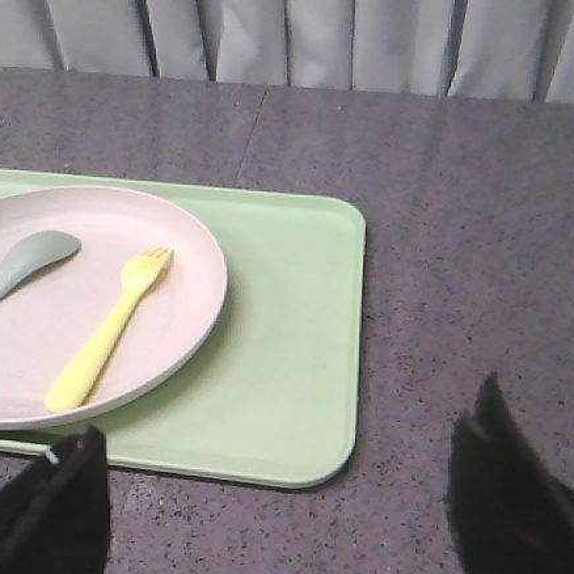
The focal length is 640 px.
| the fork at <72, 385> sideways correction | left 11.5cm |
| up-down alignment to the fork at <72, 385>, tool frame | down 11.0cm |
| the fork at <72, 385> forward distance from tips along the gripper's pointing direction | 24.0cm |
